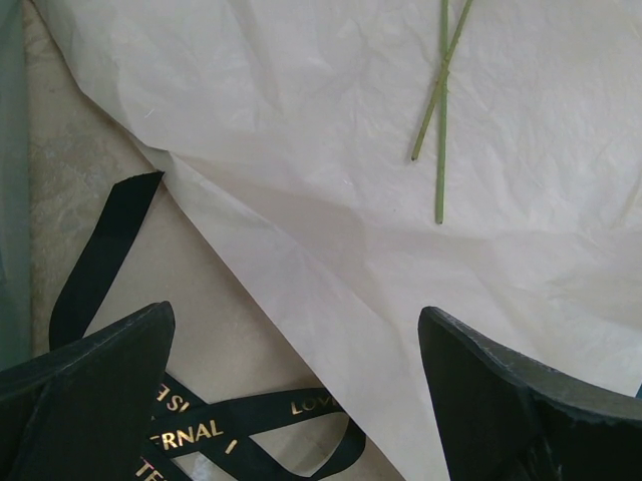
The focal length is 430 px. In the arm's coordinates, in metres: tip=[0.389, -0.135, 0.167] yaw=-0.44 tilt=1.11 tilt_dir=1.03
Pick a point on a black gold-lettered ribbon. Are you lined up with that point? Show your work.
Black gold-lettered ribbon: at (200, 426)
Going straight down, the gripper lands at: (258, 335)
Gap right in the picture ≈ -0.035 m
Gap up in the picture ≈ -0.056 m
Picture right, in the arm's axes = (cos(yaw), sin(yaw)) = (cos(-0.44), sin(-0.44)) = (0.905, -0.426)
Picture up, in the arm's axes = (-sin(yaw), cos(yaw)) = (0.426, 0.905)
Move = gap right * picture right + gap up * picture up = -0.035 * (0.905, -0.426) + (-0.056) * (0.426, 0.905) = (-0.056, -0.036) m
New position = tip + move = (0.389, -0.135) + (-0.056, -0.036) = (0.333, -0.171) m
Distance to move = sqrt((-0.056)^2 + (-0.036)^2) = 0.067 m
Lined up (within 0.02 m)? 0.067 >= 0.02, so no
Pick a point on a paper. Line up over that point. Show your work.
Paper: at (268, 87)
Going straight down, the gripper lands at: (258, 335)
Gap right in the picture ≈ -0.001 m
Gap up in the picture ≈ 0.186 m
Picture right, in the arm's axes = (cos(yaw), sin(yaw)) = (cos(-0.44), sin(-0.44)) = (0.905, -0.426)
Picture up, in the arm's axes = (-sin(yaw), cos(yaw)) = (0.426, 0.905)
Move = gap right * picture right + gap up * picture up = -0.001 * (0.905, -0.426) + 0.186 * (0.426, 0.905) = (0.078, 0.169) m
New position = tip + move = (0.389, -0.135) + (0.078, 0.169) = (0.467, 0.034) m
Distance to move = sqrt(0.078^2 + 0.169^2) = 0.186 m
Already lined up (within 0.02 m)? 0.186 >= 0.02, so no
